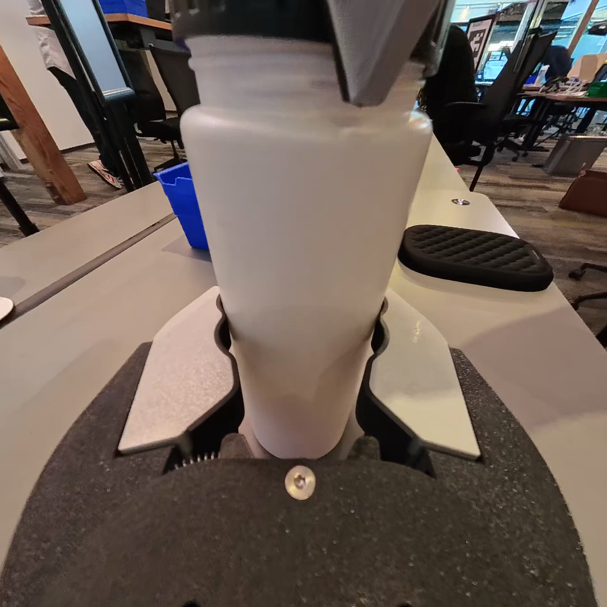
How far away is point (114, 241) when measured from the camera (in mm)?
396

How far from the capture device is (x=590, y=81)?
9.930ft

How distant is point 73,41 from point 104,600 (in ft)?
3.074

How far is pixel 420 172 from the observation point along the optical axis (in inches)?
2.75

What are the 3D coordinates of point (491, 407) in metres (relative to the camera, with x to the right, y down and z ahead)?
(0.051, 0.028, 0.069)

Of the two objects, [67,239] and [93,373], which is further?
[67,239]

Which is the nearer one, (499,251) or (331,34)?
(331,34)

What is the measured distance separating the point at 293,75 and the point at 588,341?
0.361 metres

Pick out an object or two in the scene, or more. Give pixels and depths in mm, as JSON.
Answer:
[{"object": "white bottle", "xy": [305, 213], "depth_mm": 62}, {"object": "black lid", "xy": [259, 23], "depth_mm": 44}, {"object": "grey table", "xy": [98, 328], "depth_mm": 258}, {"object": "blue bin", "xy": [184, 203], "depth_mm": 325}]

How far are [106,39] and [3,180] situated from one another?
377.2 cm

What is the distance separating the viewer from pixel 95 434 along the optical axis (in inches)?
2.37

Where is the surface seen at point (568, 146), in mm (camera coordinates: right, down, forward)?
(3012, -1783, 2893)

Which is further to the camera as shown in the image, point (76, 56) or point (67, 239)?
point (76, 56)

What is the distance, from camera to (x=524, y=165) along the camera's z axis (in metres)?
3.406

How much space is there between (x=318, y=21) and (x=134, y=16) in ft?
7.978

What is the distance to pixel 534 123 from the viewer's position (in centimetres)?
340.6

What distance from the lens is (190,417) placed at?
0.211 feet

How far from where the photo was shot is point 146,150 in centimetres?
389.3
